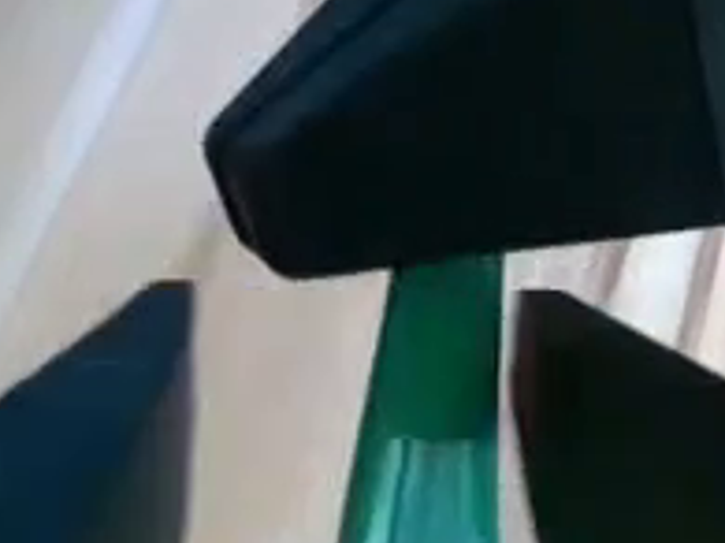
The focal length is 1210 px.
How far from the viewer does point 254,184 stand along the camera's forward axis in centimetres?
9.0

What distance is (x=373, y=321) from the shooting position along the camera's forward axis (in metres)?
0.337

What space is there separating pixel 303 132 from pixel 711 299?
335mm

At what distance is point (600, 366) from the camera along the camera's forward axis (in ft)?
0.293

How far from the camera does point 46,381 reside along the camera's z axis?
0.082 m

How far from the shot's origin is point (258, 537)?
30.9cm

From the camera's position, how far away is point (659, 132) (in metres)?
0.083

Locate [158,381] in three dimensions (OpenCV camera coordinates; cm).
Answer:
(-1.4, 0.7, 8.2)

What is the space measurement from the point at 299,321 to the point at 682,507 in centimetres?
25.2

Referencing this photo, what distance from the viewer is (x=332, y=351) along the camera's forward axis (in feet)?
1.077

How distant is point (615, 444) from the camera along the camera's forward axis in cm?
8.4

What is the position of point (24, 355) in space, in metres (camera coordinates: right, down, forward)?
(-0.081, 0.020, 0.285)

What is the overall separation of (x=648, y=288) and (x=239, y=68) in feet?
0.492

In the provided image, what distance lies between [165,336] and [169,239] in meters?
0.222

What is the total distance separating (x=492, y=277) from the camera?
0.092 meters

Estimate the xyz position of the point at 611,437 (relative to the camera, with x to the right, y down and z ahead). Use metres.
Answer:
(0.016, 0.011, 0.084)
